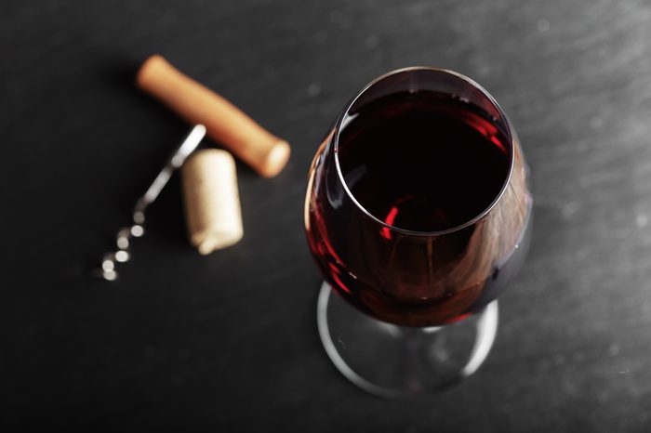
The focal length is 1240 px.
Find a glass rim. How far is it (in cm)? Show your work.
Pixel: (438, 72)
Endpoints: (338, 120), (509, 177)
Apparent size = sqrt((509 - 338)**2 + (177 - 120)**2) = 180 px
Real size ~ 6.2 cm
Depth = focal length * real size / apparent size = 1240 * 6.2 / 180 = 42.7 cm
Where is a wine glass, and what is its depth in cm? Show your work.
Pixel: (417, 229)
Endpoints: (397, 396), (433, 70)
Apparent size = sqrt((433 - 397)**2 + (396 - 70)**2) = 328 px
Real size ~ 12.1 cm
Depth = focal length * real size / apparent size = 1240 * 12.1 / 328 = 45.7 cm
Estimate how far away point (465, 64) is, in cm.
58.4
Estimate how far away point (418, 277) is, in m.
0.440
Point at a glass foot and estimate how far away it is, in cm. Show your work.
Pixel: (403, 347)
Endpoints: (321, 340), (484, 357)
Apparent size = sqrt((484 - 321)**2 + (357 - 340)**2) = 164 px
Real size ~ 7.5 cm
Depth = focal length * real size / apparent size = 1240 * 7.5 / 164 = 56.7 cm
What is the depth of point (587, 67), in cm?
57.9
